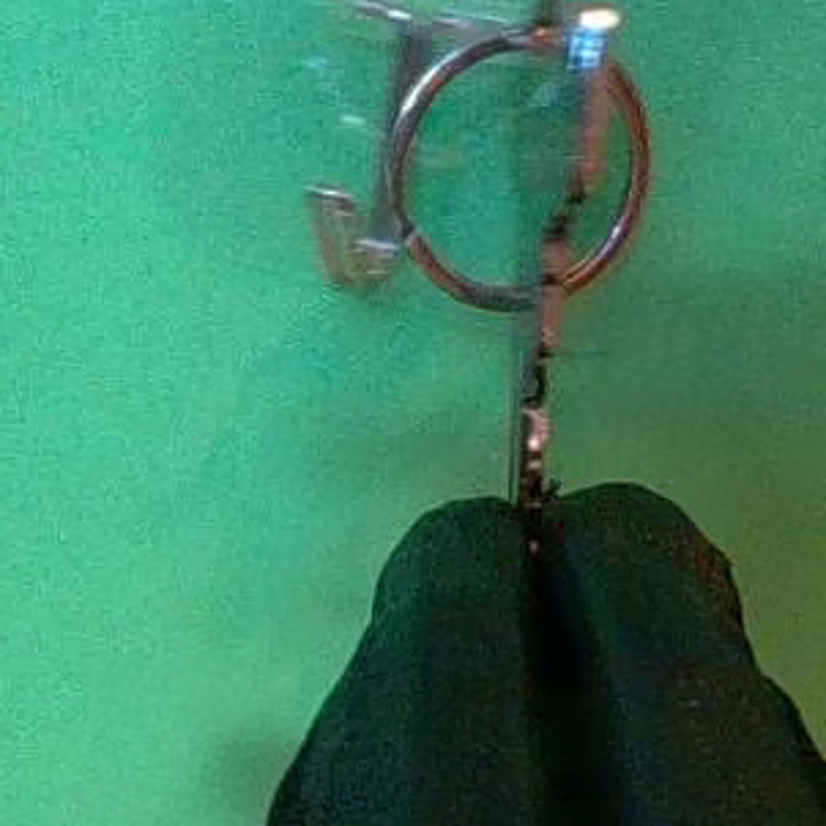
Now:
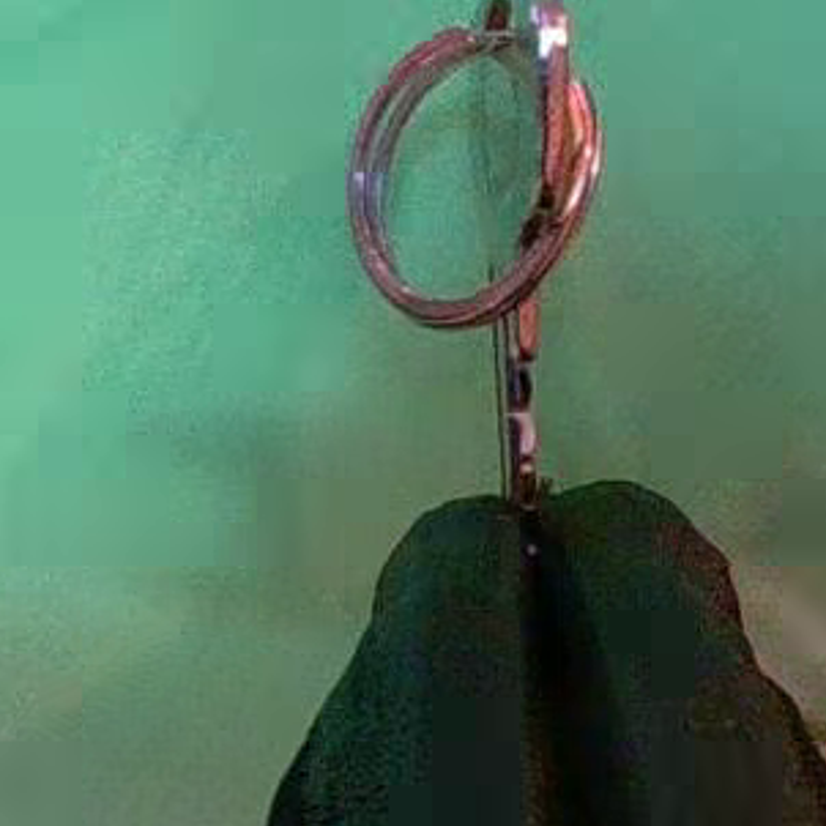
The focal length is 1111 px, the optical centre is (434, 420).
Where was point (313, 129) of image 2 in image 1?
hidden
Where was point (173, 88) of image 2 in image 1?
[335, 507]
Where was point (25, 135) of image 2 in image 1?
[220, 564]
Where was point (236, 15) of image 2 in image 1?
[373, 440]
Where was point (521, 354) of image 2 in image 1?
moved
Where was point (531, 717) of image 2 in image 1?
on the gripper
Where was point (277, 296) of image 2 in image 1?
hidden
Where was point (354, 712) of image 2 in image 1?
on the gripper
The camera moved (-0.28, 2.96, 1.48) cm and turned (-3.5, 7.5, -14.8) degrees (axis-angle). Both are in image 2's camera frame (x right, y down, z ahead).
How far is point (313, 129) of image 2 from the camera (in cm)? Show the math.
Match in image 1: hidden, so can't triangulate
Depth ≈ 10.5 cm
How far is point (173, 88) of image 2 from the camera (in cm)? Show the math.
Match in image 1: (335, 507)
Lens distortion: small
With the camera's turn undone = (335, 507) rotated by (3.5, -7.5, 14.8) degrees = (177, 393)
Parallax in y = 393 - 88 = 305 px
Pixels from centre = 393 - 420 = -27 px
Depth = (focal length * move down - pixels from centre * move ahead) / parallax = (1111 * 2.96 - (-27) * 1.48) / 305 = (3288.56 - (-39.96)) / 305 = 3328.52 / 305 = 10.9 cm
